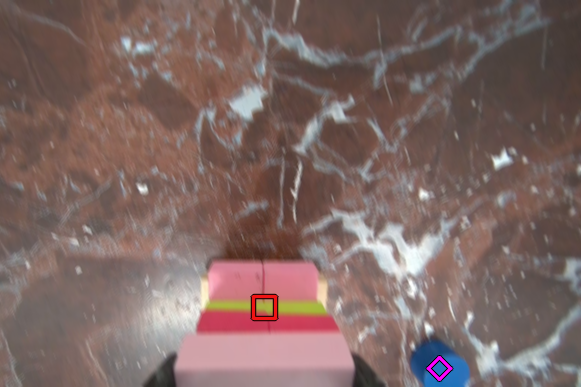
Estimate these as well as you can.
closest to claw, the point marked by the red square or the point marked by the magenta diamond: point marked by the red square
